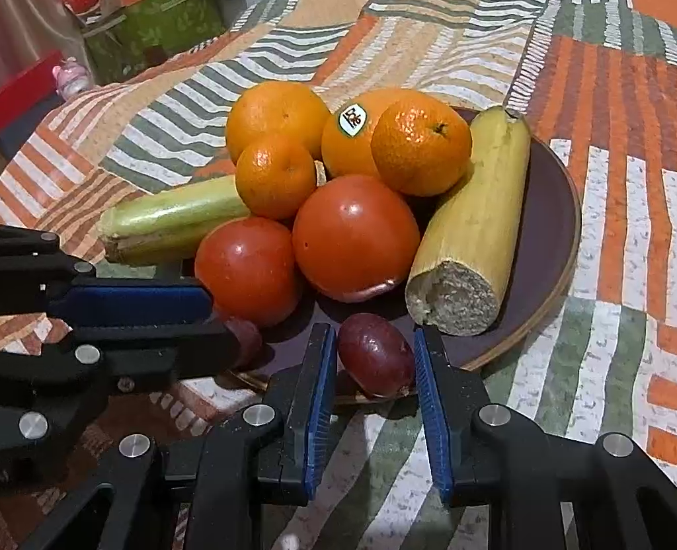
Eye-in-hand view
**Question:** In terms of depth, which comes first from the camera: the spot at <63, 46> or the dark plate @ <572, 212>?
**Answer:** the dark plate @ <572, 212>

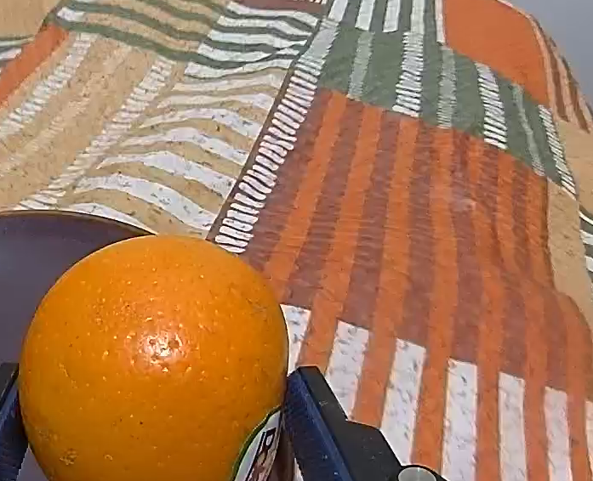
**Question:** In terms of depth, which comes first from the camera: the dark purple plate @ <19, 248> or the spot at <344, 174>?
**Answer:** the dark purple plate @ <19, 248>

